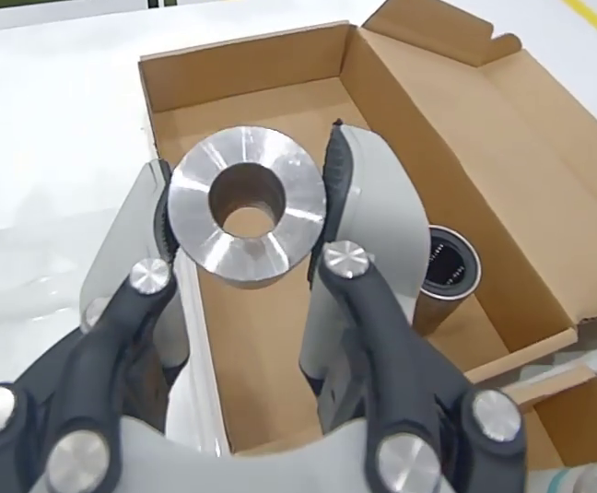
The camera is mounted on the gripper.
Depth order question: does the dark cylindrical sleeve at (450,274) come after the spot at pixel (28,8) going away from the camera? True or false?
False
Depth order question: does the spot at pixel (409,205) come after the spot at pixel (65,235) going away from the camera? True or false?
False
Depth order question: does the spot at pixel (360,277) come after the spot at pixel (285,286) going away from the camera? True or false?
False
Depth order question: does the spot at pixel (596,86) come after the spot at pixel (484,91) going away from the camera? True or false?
True
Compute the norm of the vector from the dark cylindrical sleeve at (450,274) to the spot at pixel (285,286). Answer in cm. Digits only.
11.9
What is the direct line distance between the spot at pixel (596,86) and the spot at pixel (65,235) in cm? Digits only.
179.0
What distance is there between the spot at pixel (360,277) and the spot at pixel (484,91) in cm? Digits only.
46.0
